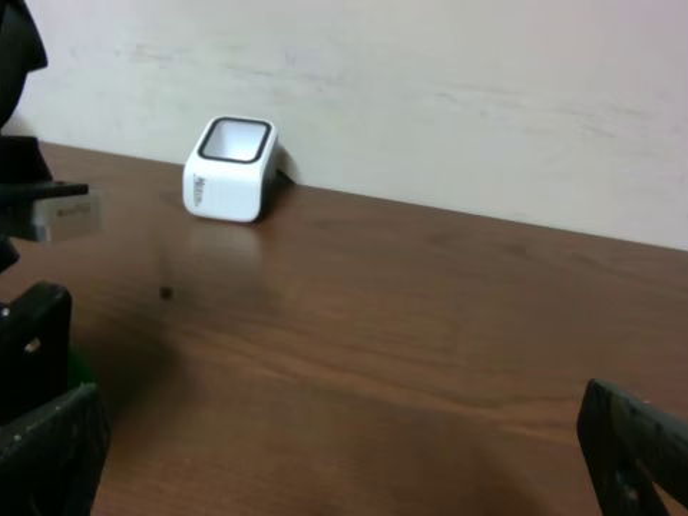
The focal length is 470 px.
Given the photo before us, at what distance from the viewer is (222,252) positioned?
1.509 ft

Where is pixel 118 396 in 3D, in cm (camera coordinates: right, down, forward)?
(-14.7, 9.0, 29.9)

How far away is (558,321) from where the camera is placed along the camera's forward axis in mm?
413

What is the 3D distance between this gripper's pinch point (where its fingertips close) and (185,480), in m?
0.201

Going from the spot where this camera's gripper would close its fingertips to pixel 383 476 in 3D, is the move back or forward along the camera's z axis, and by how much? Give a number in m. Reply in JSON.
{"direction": "forward", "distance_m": 0.172}

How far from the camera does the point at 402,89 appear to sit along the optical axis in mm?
538

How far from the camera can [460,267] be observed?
47.8 centimetres

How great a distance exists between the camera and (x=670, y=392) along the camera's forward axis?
1.147 feet

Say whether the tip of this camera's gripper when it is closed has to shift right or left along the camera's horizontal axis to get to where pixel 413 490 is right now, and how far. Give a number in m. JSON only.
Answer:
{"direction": "right", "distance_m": 0.041}

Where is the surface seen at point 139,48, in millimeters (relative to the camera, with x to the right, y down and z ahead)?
(-259, -267, 583)

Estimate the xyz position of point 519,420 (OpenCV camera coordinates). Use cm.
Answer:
(11.8, 10.9, 31.2)

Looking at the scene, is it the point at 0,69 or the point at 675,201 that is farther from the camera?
the point at 675,201

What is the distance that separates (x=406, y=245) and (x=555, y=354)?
7.51 inches

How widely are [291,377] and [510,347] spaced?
179 millimetres

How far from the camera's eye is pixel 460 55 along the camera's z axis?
50.7 centimetres

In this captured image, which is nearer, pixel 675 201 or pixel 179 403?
pixel 179 403

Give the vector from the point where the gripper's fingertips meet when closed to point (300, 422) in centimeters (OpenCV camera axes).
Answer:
(-2.6, 7.0, 20.1)

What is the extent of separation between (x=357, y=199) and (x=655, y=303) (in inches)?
13.46

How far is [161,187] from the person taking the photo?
1.905 feet

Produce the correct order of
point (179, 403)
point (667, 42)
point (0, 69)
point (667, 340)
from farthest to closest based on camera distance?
point (667, 42) > point (667, 340) > point (179, 403) > point (0, 69)

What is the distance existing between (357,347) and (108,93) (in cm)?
51.2

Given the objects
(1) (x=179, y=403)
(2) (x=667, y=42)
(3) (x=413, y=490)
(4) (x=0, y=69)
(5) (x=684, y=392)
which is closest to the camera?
(4) (x=0, y=69)

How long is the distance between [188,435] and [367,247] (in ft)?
0.903

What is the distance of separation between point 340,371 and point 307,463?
3.09 inches

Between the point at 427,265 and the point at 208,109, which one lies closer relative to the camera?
the point at 427,265

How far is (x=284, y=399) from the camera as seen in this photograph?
1.015 ft

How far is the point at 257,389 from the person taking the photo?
12.38 inches
